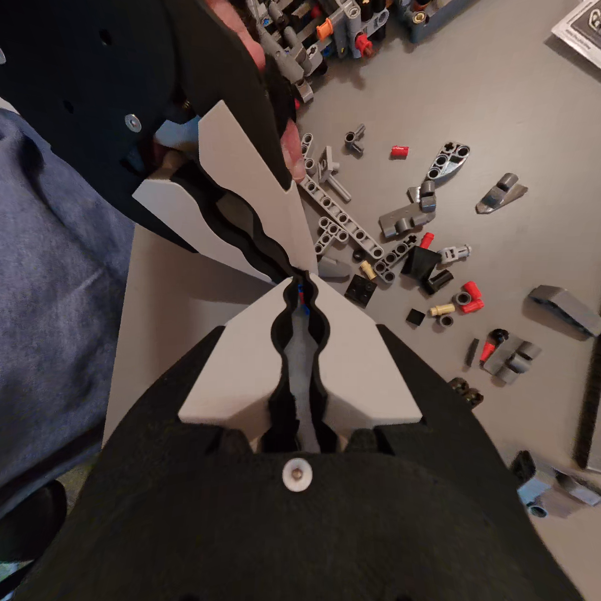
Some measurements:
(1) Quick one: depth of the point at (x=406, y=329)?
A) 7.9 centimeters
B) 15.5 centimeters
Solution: B) 15.5 centimeters
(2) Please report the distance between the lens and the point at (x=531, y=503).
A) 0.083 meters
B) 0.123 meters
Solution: B) 0.123 meters
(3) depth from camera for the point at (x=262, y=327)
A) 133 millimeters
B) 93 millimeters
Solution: B) 93 millimeters
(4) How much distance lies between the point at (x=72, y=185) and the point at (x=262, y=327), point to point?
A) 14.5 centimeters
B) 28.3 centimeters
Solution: B) 28.3 centimeters
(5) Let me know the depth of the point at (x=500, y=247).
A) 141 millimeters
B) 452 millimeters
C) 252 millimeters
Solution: A) 141 millimeters
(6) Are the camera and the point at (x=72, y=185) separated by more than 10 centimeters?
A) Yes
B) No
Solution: A) Yes
